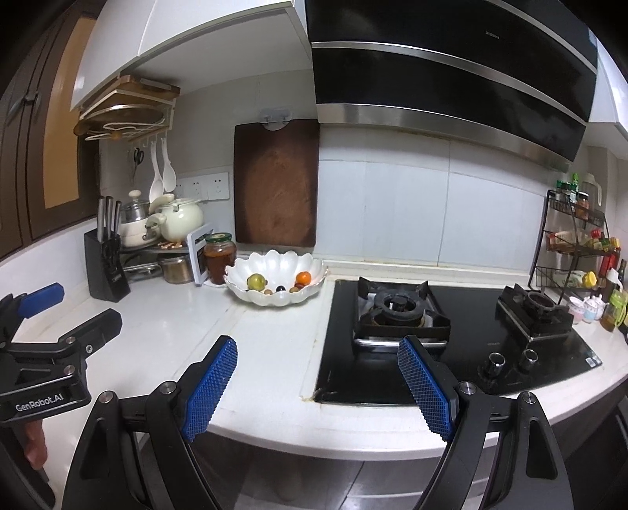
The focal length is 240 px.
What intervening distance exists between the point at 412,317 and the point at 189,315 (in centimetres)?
52.6

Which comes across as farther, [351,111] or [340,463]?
[351,111]

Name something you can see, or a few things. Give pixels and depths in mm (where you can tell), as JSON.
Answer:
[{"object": "white scalloped bowl", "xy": [275, 300], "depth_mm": 545}, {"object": "green fruit", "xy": [256, 281], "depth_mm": 633}, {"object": "orange fruit", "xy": [303, 277], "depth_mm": 669}, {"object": "gas hob", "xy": [402, 306], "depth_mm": 509}, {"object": "spice rack", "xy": [577, 243]}]

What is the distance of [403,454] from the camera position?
0.25 metres

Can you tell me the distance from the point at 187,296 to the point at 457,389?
0.70 m

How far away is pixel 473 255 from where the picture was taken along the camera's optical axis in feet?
2.29

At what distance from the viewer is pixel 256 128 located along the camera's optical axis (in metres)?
0.62

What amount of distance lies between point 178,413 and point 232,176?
0.77 metres

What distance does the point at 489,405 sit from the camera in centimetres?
5.9

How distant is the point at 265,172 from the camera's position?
0.67m

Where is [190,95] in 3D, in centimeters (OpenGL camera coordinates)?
(-45.1, 62.1, -60.3)

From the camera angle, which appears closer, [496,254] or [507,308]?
[507,308]

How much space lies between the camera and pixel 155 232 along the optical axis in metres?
0.68

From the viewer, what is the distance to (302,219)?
2.325ft

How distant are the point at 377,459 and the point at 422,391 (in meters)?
0.28

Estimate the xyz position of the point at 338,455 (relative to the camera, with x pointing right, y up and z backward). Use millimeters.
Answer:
(29, -257, -261)

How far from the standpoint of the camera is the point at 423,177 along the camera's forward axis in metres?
0.64

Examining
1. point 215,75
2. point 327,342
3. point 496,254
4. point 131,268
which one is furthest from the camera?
point 496,254
